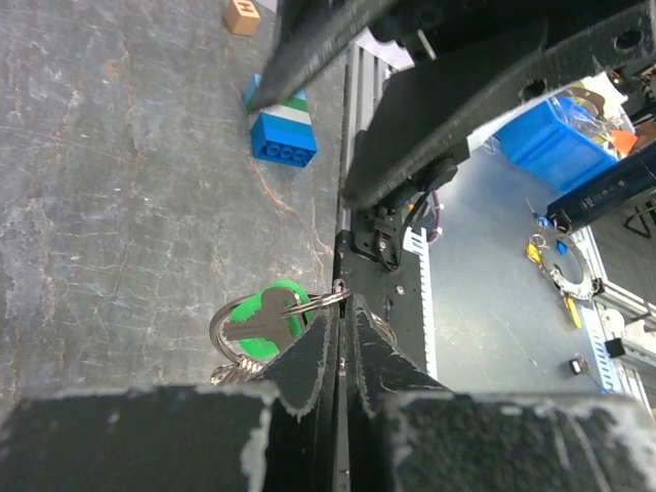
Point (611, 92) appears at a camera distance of 0.994 metres.
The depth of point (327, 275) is 0.463 metres.
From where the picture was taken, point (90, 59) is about 0.435 metres away.
